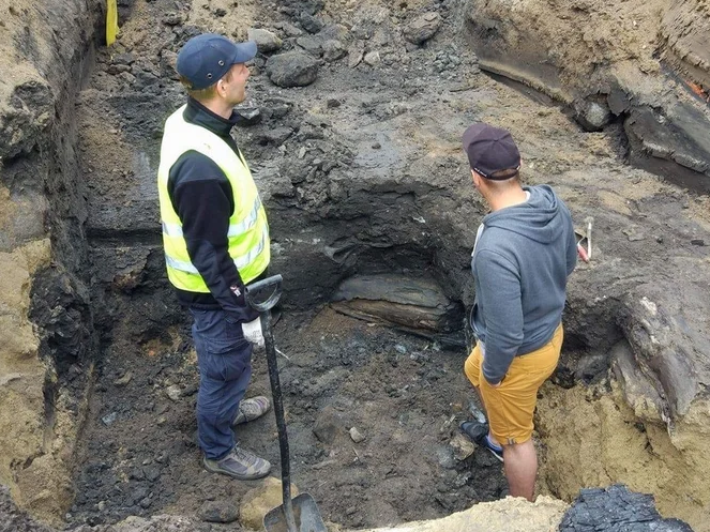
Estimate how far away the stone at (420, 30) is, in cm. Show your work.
Edges: (406, 40), (439, 14)
True size ~ 38.0 cm
Apparent size = sqrt((439 - 406)**2 + (40 - 14)**2) = 42 px
Focal length ~ 700 px
Distance from the camera = focal length * true size / apparent size = 700 * 38.0 / 42 = 633.3 cm
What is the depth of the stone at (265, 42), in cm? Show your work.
Edges: (249, 39), (281, 39)
True size ~ 27.7 cm
Apparent size = 281 - 249 = 32 px
Distance from the camera = focal length * true size / apparent size = 700 * 27.7 / 32 = 605.9 cm
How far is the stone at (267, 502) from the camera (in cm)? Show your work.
Edges: (247, 527), (292, 483)
True size ~ 32.6 cm
Apparent size = sqrt((292 - 247)**2 + (527 - 483)**2) = 63 px
Distance from the camera = focal length * true size / apparent size = 700 * 32.6 / 63 = 362.2 cm
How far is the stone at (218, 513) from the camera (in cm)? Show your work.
Edges: (199, 511), (238, 511)
True size ~ 19.8 cm
Apparent size = 238 - 199 = 39 px
Distance from the camera = focal length * true size / apparent size = 700 * 19.8 / 39 = 355.4 cm
